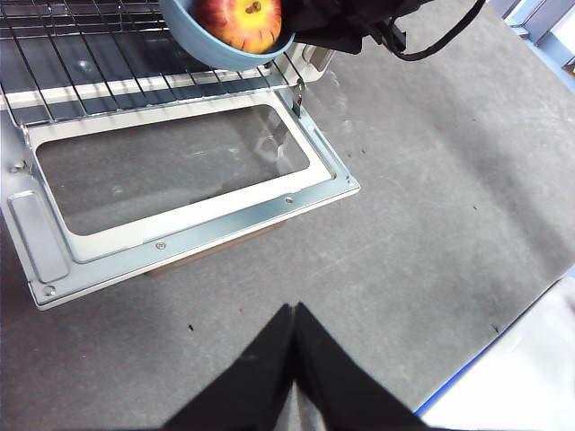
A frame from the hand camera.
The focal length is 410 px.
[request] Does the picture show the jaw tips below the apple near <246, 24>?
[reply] yes
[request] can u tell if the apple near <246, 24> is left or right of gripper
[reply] left
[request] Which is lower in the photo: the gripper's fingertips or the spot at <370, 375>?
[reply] the spot at <370, 375>
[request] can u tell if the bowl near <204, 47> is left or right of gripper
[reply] left
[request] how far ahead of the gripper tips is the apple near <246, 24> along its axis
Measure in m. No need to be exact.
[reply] 0.25
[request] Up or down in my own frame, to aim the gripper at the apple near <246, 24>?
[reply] up
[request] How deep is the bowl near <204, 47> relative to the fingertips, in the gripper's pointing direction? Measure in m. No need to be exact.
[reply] 0.24
